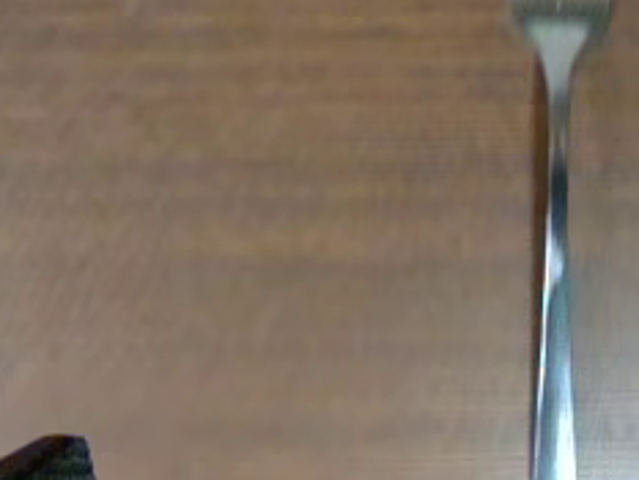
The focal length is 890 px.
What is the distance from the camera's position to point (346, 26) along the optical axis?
0.203 metres

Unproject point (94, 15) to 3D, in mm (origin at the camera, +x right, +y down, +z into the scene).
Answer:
(-50, -51, 213)

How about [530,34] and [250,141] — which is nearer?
[530,34]

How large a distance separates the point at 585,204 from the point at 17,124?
13.3cm

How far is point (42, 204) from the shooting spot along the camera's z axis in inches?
8.95

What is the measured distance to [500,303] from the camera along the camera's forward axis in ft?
0.698

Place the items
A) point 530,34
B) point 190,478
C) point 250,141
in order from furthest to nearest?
point 190,478, point 250,141, point 530,34

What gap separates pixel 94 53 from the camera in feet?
0.707

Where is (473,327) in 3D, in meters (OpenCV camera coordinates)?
(0.038, 0.021, 0.216)

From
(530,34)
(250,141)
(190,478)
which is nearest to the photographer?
(530,34)

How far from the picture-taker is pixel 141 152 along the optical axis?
22.0 centimetres

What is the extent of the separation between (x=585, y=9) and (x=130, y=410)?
147 millimetres

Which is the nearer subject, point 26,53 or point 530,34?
point 530,34

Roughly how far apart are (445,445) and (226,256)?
0.071 meters

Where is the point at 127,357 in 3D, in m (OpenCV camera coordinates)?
(-0.044, 0.028, 0.234)

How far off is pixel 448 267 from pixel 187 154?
66 millimetres

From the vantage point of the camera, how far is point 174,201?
0.726ft

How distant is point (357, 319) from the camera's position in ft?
0.723

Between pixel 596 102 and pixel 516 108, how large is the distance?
0.73 inches

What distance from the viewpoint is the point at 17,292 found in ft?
0.769

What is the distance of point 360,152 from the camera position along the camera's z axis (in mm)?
210

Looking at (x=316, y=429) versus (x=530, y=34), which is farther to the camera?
(x=316, y=429)
